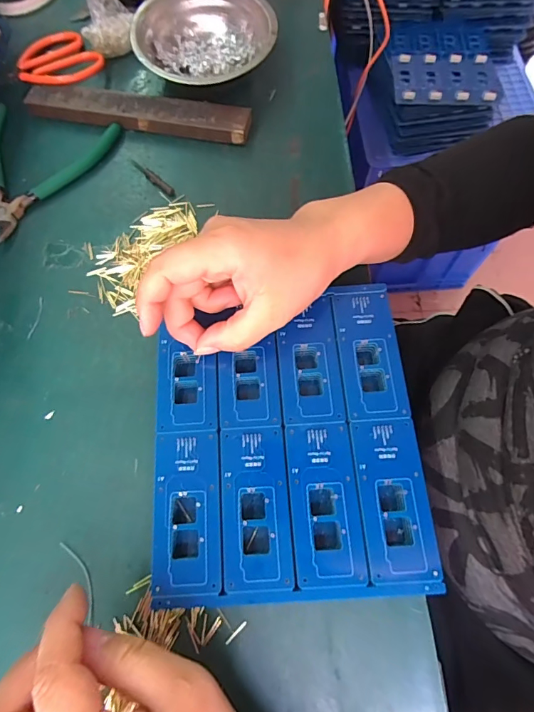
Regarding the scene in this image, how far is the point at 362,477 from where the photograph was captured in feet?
0.829

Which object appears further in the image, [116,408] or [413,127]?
[413,127]

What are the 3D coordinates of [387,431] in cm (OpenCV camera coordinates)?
(7.4, 4.6, 26.1)

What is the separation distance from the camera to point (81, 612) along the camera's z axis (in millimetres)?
188

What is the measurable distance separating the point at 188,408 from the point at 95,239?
170 mm

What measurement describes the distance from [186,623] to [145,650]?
0.064 m

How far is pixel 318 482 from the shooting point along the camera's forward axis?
0.251m

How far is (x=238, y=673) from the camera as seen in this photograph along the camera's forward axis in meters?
0.235

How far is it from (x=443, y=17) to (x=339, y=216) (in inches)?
31.44

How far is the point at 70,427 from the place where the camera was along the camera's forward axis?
28.2 centimetres

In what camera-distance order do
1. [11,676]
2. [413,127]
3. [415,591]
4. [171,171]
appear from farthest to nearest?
[413,127]
[171,171]
[415,591]
[11,676]

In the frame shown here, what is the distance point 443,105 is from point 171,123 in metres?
0.532

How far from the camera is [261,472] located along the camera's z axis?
9.94 inches

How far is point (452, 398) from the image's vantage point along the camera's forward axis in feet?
1.121

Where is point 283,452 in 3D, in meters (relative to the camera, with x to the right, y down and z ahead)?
(0.010, 0.058, 0.257)

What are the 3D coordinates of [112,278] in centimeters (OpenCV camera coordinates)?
(-12.1, -6.1, 31.9)

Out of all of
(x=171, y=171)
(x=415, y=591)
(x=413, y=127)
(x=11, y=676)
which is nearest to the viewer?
(x=11, y=676)

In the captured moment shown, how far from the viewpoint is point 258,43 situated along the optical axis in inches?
15.17

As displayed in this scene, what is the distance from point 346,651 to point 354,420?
127 millimetres

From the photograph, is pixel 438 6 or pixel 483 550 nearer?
pixel 483 550

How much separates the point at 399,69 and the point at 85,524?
0.808 metres

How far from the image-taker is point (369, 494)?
0.250 metres
